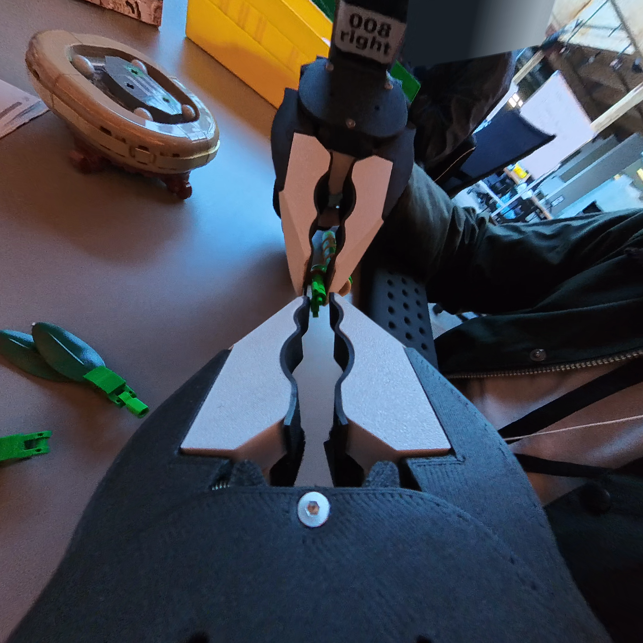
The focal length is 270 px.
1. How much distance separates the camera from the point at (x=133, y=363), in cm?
approx. 14.4 cm
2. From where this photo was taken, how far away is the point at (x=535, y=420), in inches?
approx. 9.5 in
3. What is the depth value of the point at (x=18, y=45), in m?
approx. 0.202 m
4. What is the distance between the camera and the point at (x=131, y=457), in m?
approx. 0.063 m
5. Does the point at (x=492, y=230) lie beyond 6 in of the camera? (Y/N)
Y
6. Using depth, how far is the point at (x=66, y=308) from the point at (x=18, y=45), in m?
approx. 0.232 m
